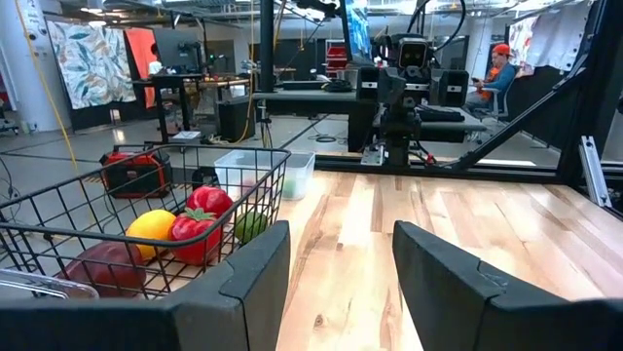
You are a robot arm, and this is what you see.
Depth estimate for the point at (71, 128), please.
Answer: 203.8 inches
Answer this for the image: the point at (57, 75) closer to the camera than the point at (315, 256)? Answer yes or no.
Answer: no
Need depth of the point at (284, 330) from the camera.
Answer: 12.2 inches
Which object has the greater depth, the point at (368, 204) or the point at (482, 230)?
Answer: the point at (368, 204)
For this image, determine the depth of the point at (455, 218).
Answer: 20.9 inches
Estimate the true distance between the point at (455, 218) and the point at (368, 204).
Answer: 5.9 inches
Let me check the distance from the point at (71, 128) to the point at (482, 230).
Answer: 252.8 inches
